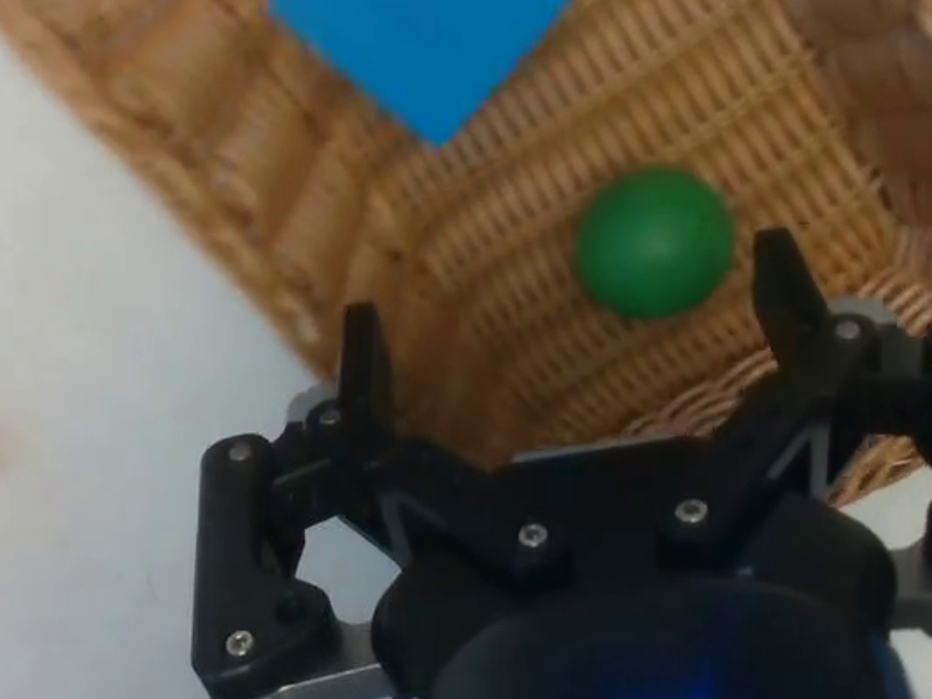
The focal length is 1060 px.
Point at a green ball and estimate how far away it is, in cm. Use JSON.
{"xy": [657, 232], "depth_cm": 28.6}
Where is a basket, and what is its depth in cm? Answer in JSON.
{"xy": [838, 114], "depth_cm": 30.6}
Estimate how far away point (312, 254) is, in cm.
29.4
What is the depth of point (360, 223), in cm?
31.3
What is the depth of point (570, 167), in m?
0.311
